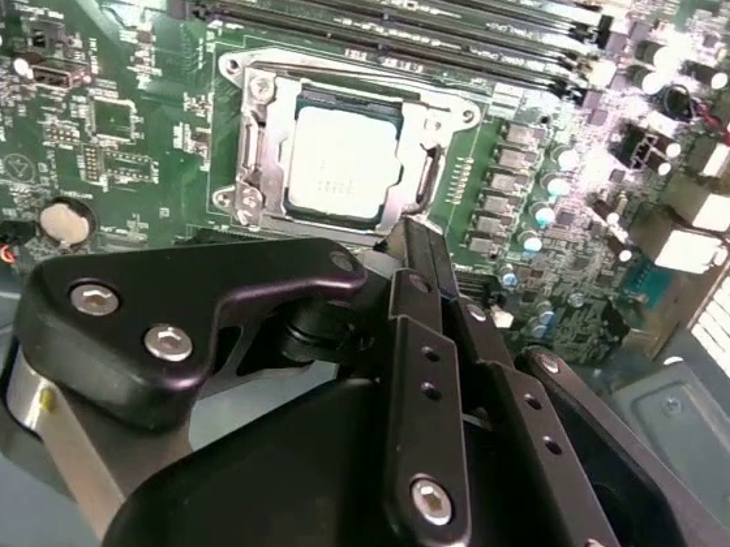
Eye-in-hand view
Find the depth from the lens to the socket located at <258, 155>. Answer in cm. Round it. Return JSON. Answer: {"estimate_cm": 21}
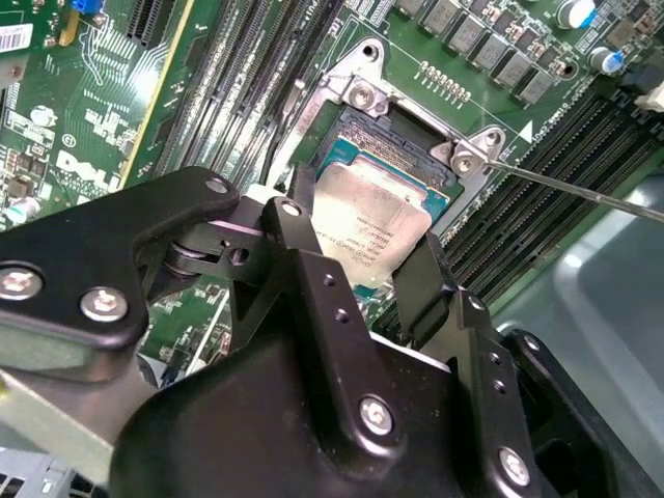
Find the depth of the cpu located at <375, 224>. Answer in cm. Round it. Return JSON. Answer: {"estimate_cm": 15}
